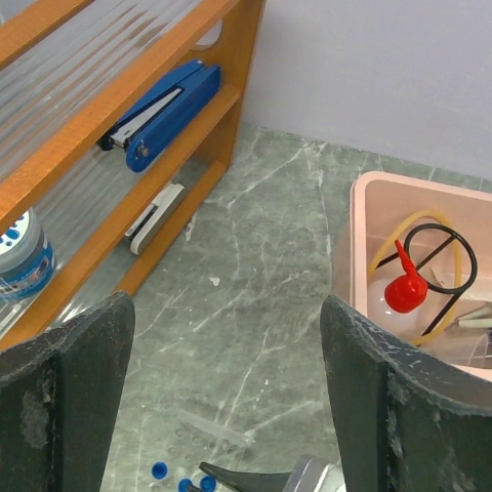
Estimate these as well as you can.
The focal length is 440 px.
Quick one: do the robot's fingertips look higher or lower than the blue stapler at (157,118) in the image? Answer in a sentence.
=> In the image, the robot's fingertips appear lower than the blue stapler at (157,118).
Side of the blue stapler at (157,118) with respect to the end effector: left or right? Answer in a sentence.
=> To bring the tool in line with the blue stapler at (157,118), nudge it left.
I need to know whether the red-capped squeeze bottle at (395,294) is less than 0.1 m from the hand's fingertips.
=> no
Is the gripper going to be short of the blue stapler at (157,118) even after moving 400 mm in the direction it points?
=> no
